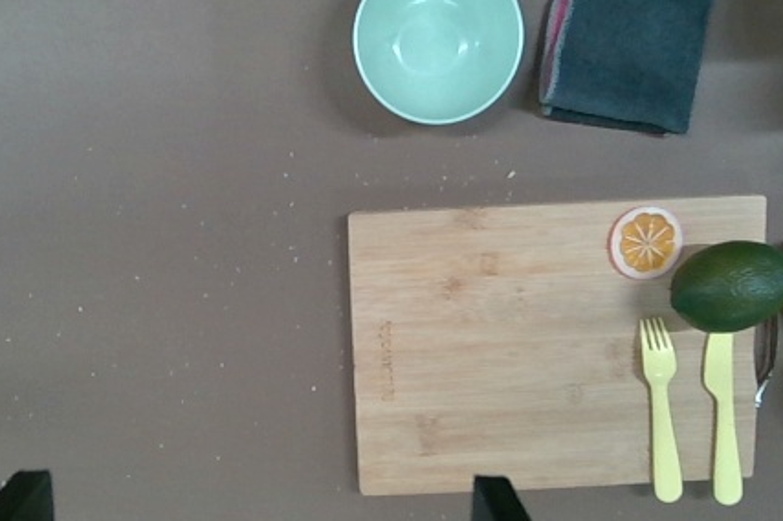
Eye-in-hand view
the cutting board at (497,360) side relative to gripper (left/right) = right
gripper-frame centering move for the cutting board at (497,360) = right by 0.161 metres; down by 0.089 metres
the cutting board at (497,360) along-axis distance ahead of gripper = 0.399 metres
